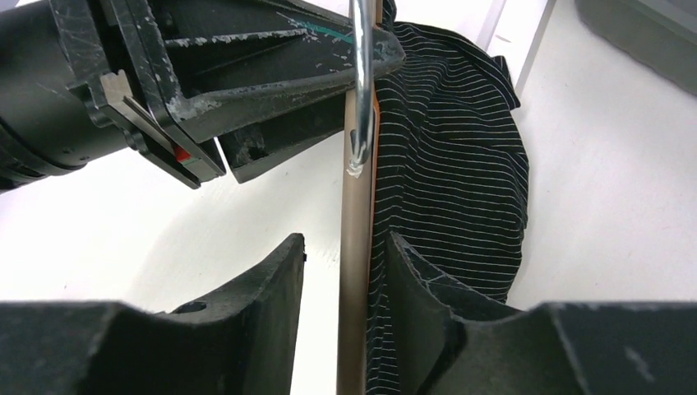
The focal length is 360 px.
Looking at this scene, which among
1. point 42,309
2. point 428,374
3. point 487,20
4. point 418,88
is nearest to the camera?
point 42,309

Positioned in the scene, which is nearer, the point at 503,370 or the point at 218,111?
the point at 503,370

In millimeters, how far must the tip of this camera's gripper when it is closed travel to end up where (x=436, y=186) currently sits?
112

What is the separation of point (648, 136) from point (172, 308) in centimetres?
38.5

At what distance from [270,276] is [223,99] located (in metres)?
0.053

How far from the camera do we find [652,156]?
24.3 cm

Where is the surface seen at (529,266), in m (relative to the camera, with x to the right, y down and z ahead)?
(0.126, 0.046, 0.244)

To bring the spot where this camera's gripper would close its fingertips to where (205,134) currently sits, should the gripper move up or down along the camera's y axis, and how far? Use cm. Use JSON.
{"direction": "up", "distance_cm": 3.8}

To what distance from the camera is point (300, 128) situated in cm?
15.8

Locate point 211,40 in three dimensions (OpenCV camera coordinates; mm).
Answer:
(-42, -49, 109)

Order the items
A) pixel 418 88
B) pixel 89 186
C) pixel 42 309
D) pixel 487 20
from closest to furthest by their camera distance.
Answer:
pixel 42 309 < pixel 418 88 < pixel 487 20 < pixel 89 186

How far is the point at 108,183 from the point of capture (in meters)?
0.338

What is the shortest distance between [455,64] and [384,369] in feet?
0.725

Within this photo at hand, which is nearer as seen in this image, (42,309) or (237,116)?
(42,309)

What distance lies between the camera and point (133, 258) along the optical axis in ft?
1.030

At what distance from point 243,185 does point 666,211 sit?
0.310 metres

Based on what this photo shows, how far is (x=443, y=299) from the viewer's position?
7.9cm

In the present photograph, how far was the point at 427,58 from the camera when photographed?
26.5 centimetres

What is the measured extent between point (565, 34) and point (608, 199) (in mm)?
133

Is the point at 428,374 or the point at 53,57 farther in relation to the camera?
the point at 53,57

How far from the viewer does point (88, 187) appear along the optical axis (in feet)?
1.126

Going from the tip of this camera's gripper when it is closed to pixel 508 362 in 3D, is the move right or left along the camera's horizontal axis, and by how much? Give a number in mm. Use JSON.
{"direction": "right", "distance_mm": 20}

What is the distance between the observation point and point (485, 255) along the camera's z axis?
0.237 meters

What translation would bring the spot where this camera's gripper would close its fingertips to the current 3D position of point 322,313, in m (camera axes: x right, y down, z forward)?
(-0.017, 0.069, 0.118)

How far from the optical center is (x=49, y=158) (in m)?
0.128

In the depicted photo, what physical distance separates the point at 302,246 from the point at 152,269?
0.235 metres

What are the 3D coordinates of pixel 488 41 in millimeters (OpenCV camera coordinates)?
(113, -125, 281)
